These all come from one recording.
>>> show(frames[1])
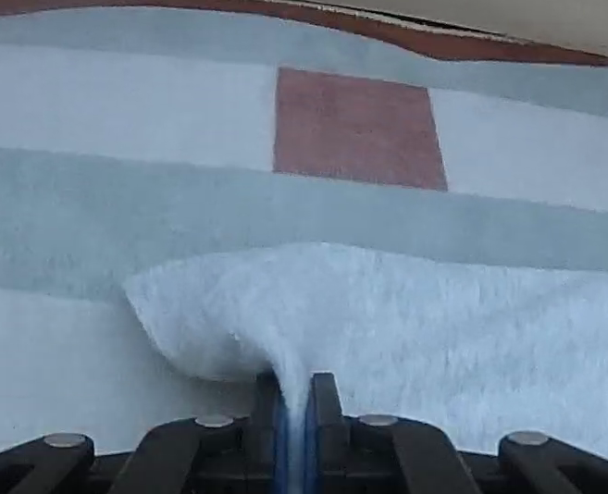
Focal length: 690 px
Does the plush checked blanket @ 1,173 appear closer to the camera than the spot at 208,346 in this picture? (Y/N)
N

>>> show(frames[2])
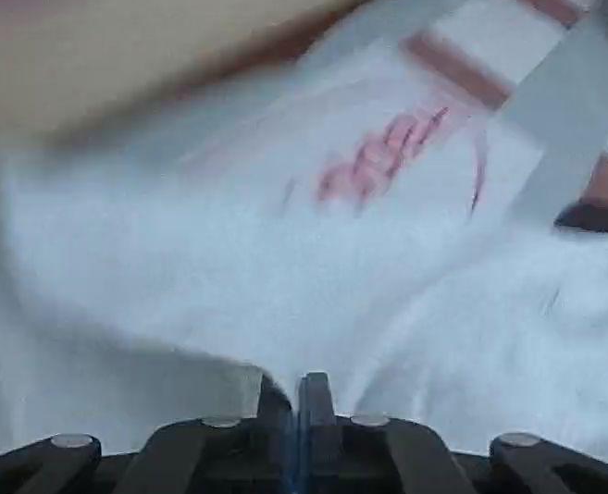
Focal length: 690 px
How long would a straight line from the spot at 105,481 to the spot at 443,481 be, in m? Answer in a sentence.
distance from the spot at 105,481 to the spot at 443,481 is roughly 0.048 m

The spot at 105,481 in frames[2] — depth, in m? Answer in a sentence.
The scene depth at the spot at 105,481 in frames[2] is 0.092 m.

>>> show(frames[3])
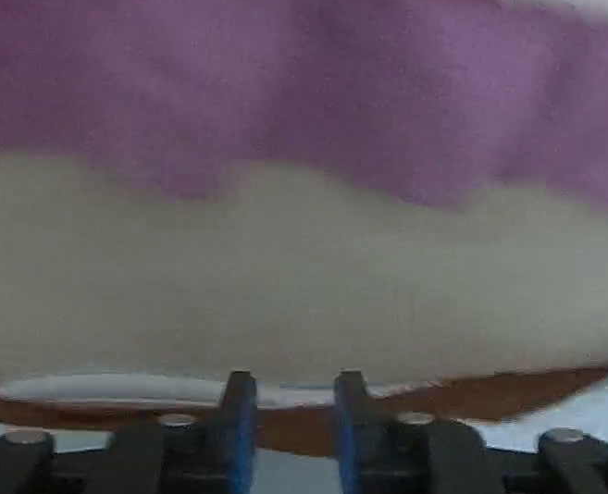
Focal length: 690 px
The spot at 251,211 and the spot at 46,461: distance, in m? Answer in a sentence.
Measured in 3D, the distance from the spot at 251,211 to the spot at 46,461 is 0.096 m.

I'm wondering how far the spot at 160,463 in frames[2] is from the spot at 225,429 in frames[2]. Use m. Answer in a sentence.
The segment joining the spot at 225,429 in frames[2] and the spot at 160,463 in frames[2] has a length of 0.018 m.

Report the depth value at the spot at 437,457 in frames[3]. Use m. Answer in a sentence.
The estimated depth of the spot at 437,457 in frames[3] from the camera is 0.093 m.

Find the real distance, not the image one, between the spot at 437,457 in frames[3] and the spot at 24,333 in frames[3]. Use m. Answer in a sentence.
The spot at 24,333 in frames[3] lies at a distance from the spot at 437,457 in frames[3] of about 0.127 m.

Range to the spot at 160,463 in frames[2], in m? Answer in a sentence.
The distance from the camera to the spot at 160,463 in frames[2] comes out to 0.091 m.

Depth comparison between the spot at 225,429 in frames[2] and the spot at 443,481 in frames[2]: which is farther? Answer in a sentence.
Between the spot at 225,429 in frames[2] and the spot at 443,481 in frames[2], the more distant from the lens is the spot at 225,429 in frames[2].

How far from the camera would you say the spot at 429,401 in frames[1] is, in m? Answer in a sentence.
Relative to the camera, the spot at 429,401 in frames[1] sits at a depth of 0.176 m.

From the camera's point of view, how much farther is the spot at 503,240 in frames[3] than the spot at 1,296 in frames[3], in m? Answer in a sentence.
The extra depth of the spot at 503,240 in frames[3] over the spot at 1,296 in frames[3] is 0.028 m.

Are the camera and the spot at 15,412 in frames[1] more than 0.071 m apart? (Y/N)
Y

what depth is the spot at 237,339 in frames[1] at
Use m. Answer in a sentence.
The camera is separated from the spot at 237,339 in frames[1] by 0.163 m.

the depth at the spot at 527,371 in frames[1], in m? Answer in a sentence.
Measured from the camera, the spot at 527,371 in frames[1] is 0.186 m away.

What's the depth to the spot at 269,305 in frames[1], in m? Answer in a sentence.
By my estimate, the spot at 269,305 in frames[1] is 0.172 m from the camera.

